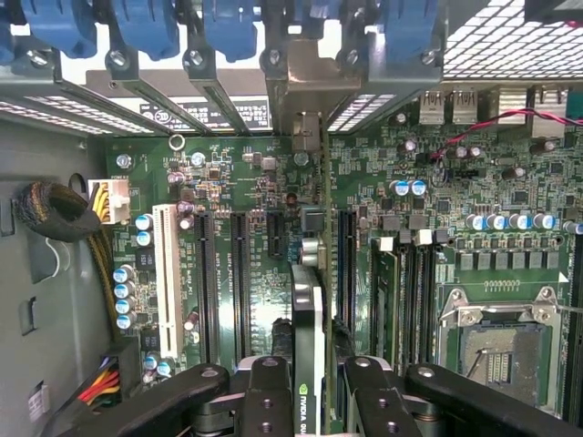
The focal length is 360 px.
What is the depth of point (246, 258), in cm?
20.8
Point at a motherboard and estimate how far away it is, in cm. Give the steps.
Position in the image: (452, 257)
Endpoints: (116, 263), (572, 270)
Span in the image = √((572 − 116)² + (270 − 263)²) = 456 px
Real span ≈ 27.3 cm
Distance from the camera = focal length × real span ÷ span in the image = 360 × 27.3 ÷ 456 = 21.6 cm
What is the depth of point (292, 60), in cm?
9.5
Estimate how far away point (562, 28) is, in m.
0.11
